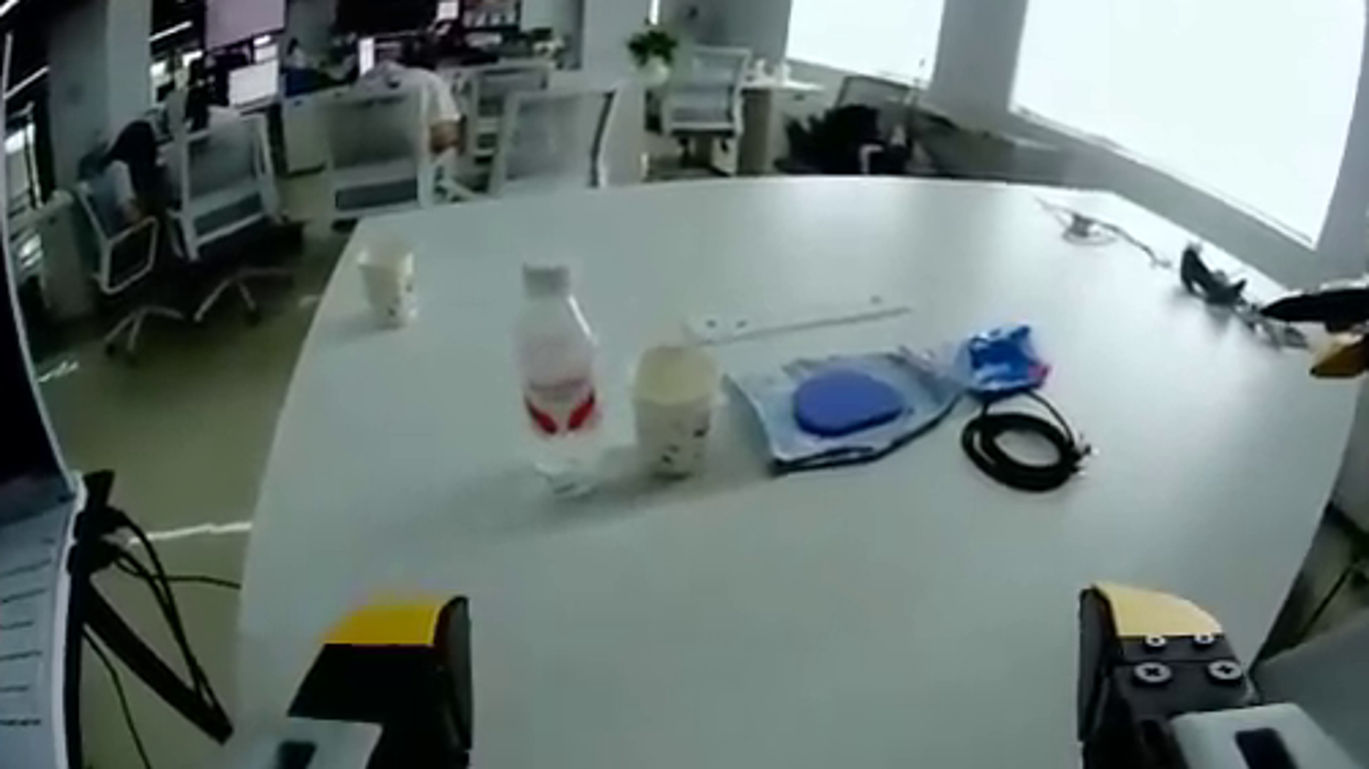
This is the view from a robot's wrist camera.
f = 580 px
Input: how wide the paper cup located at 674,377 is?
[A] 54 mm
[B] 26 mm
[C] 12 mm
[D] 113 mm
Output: [A]
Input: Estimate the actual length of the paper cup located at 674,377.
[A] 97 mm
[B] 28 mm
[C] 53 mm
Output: [A]
